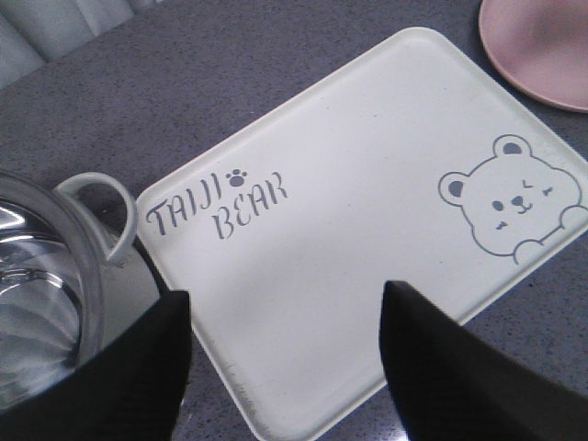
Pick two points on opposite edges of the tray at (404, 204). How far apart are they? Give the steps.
Physical size ≈ 37.3 cm
Edges: (196, 334), (539, 121)
Apparent size = √((539 - 196)² + (334 - 121)²) = 404 px
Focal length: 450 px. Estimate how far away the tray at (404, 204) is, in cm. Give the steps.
Depth = focal length · physical size / apparent size = 450 · 37.3 / 404 = 41.5 cm
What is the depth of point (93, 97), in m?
0.518
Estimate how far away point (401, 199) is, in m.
0.429
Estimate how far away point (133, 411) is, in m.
0.076
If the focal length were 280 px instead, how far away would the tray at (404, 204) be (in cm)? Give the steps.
Depth = focal length · physical size / apparent size = 280 · 37.3 / 404 = 25.9 cm
